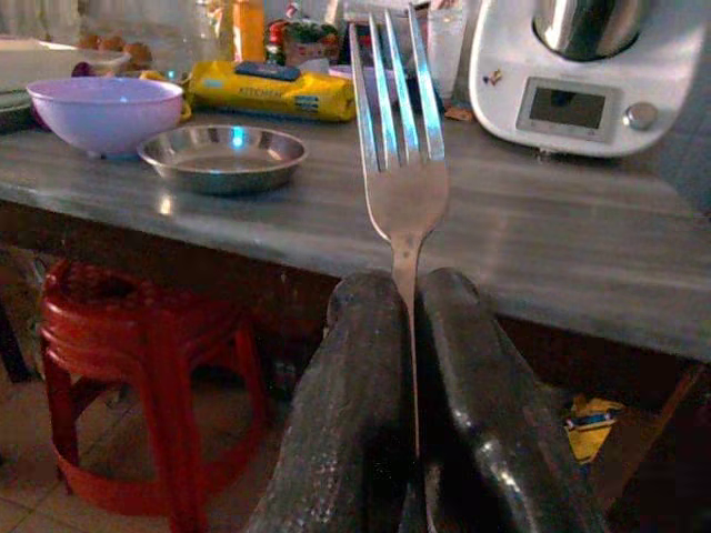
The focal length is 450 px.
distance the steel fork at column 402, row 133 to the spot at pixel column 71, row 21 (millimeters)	1152
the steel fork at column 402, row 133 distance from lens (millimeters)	131
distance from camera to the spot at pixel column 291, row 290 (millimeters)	349
